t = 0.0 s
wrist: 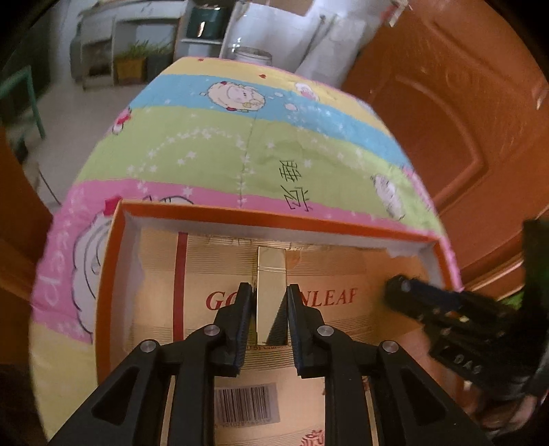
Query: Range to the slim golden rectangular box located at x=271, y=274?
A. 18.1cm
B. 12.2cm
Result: B
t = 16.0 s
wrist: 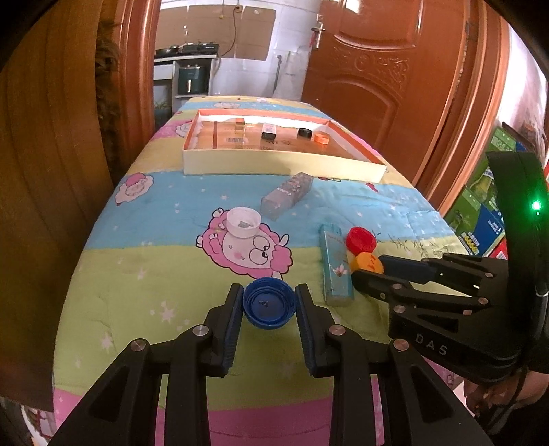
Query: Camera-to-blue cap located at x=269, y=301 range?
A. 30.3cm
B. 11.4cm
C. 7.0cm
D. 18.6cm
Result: B
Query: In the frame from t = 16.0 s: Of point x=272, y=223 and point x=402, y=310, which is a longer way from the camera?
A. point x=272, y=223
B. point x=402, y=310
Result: A
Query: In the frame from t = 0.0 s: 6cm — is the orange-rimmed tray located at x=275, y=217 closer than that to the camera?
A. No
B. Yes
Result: A
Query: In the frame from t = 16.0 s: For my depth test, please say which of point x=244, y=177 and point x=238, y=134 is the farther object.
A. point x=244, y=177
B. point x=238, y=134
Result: B
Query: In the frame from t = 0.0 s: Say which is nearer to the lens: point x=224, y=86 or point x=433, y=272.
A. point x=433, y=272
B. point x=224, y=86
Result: A
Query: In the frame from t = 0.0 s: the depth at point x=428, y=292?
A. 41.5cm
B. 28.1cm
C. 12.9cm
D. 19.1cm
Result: C
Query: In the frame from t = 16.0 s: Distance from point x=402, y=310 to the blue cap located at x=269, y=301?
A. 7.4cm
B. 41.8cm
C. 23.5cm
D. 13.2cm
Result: A
